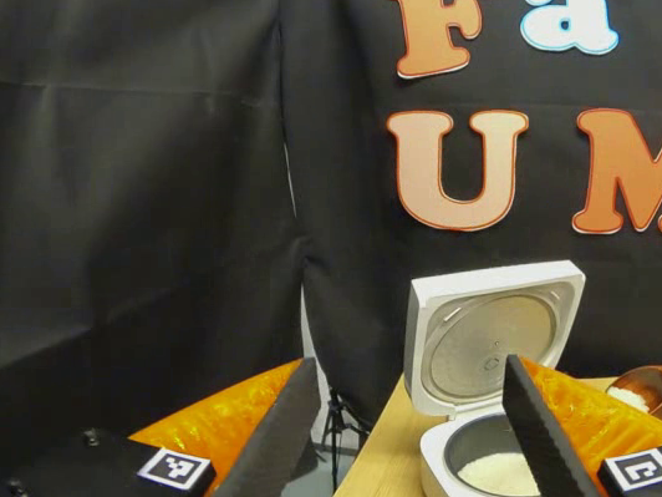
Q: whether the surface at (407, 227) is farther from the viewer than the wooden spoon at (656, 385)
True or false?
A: true
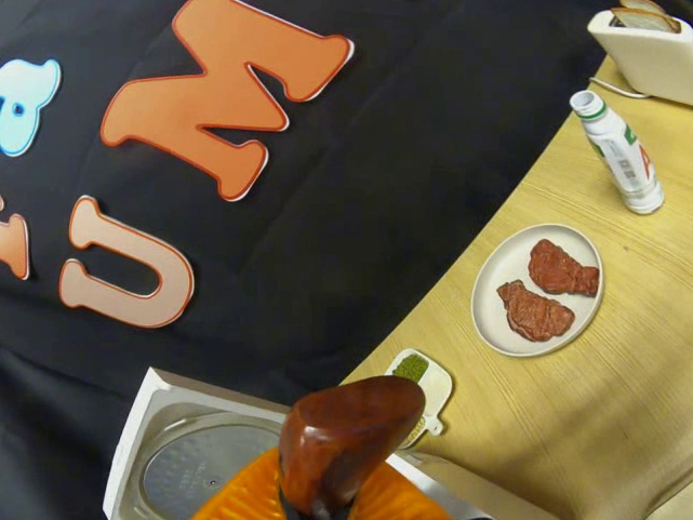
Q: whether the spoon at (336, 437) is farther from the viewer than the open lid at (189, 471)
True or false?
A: false
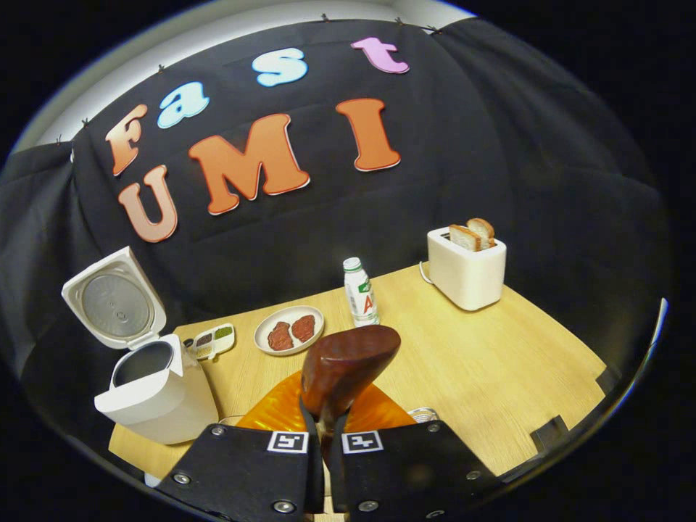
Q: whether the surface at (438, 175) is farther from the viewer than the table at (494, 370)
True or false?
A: true
